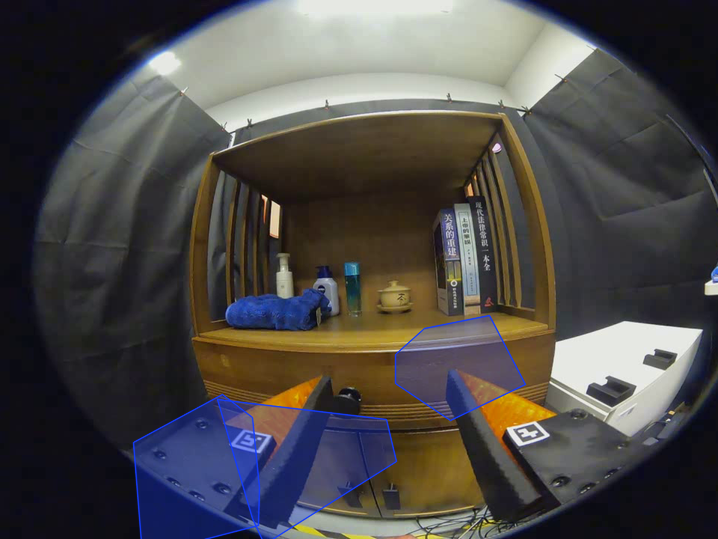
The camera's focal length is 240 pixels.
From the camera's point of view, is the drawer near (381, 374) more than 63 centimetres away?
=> no
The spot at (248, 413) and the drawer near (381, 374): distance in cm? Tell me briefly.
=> Somewhere around 20.9 centimetres.
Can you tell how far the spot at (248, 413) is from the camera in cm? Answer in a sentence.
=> It's roughly 8.9 centimetres from the lens.
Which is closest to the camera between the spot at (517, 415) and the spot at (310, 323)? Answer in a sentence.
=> The spot at (517, 415) is closer to the camera.
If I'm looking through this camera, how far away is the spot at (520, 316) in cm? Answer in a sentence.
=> Its depth is about 32.5 centimetres.
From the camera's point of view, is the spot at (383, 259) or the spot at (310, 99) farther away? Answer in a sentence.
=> I think the spot at (310, 99).
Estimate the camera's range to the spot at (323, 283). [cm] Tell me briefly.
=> 63.6 centimetres or so.
